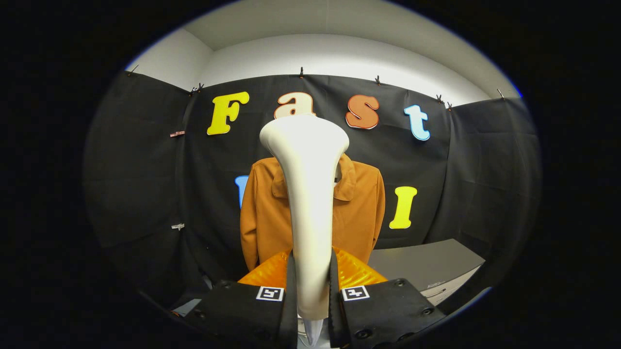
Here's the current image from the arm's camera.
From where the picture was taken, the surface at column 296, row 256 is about eleven centimetres away.
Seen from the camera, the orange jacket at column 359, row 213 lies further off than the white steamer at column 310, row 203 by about thirty-one centimetres.
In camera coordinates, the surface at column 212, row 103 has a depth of seventy-seven centimetres.
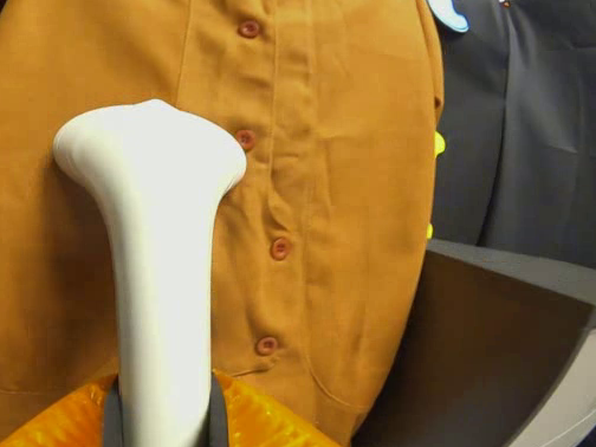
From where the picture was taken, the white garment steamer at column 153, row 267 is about twelve centimetres away.
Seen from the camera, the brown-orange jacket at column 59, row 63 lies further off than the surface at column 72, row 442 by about eleven centimetres.
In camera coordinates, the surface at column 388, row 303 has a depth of twenty-eight centimetres.
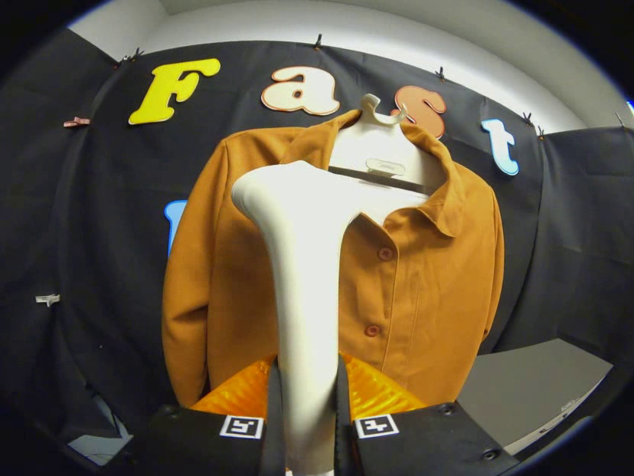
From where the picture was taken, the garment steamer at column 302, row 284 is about twelve centimetres away.
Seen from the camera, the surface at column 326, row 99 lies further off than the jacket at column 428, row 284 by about thirty-nine centimetres.
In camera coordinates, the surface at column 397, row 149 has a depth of twenty-eight centimetres.
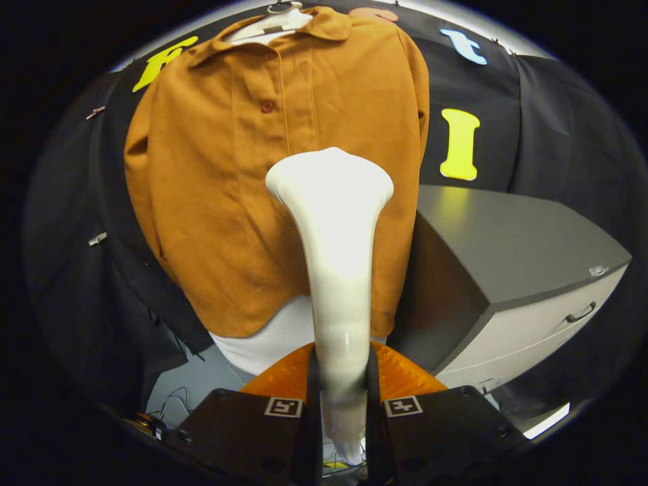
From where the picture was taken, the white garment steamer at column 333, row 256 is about twelve centimetres away.
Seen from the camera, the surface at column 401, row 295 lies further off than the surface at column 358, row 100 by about twelve centimetres.
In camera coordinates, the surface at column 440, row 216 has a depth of twenty-three centimetres.
